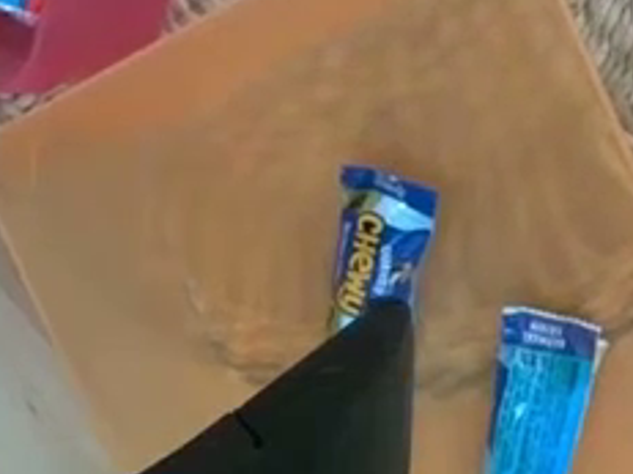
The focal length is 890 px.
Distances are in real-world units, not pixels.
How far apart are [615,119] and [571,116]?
0.01m

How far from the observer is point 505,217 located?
0.985 feet

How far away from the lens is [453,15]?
0.976ft

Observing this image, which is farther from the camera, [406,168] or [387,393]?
[406,168]

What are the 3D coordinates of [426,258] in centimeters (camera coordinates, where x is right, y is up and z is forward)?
(3.9, -0.8, 31.4)

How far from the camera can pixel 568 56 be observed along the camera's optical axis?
0.28m

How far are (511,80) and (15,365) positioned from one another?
237mm

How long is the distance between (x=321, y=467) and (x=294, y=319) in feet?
0.89

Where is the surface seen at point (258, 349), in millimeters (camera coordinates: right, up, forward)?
(-20, -41, 345)

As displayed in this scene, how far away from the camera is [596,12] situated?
0.28 metres

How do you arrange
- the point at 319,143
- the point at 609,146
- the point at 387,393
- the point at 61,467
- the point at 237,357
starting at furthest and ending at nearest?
1. the point at 61,467
2. the point at 237,357
3. the point at 319,143
4. the point at 609,146
5. the point at 387,393

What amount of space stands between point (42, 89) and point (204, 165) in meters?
0.06

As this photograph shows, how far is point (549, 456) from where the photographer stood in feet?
0.93

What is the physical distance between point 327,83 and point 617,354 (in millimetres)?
138

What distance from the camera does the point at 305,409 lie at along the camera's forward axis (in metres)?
0.08

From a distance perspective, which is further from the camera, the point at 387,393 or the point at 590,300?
the point at 590,300

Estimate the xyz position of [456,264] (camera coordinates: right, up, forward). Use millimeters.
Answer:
(49, -9, 310)

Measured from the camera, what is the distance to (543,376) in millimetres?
282

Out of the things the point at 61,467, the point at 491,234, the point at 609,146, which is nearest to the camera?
the point at 609,146

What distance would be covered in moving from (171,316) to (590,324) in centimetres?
16.1

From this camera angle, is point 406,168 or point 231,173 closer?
point 406,168

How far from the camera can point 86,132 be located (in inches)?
11.39

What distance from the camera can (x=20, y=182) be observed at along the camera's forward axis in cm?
29.2
